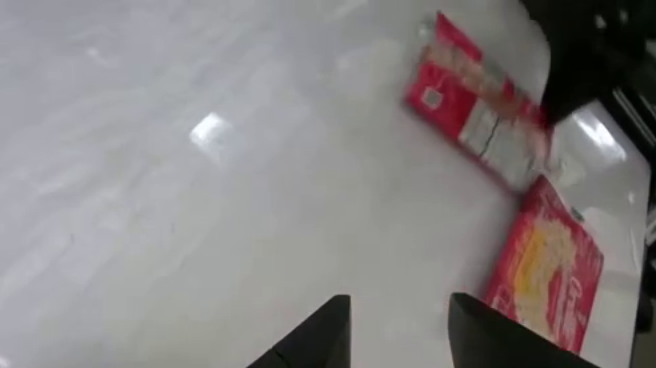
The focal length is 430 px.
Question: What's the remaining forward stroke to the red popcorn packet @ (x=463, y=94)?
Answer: 25.4 cm.

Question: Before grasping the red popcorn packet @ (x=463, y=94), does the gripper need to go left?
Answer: No

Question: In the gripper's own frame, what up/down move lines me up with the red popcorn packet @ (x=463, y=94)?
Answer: Up 5.0 cm.

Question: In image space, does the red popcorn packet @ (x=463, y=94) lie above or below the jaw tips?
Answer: Above.

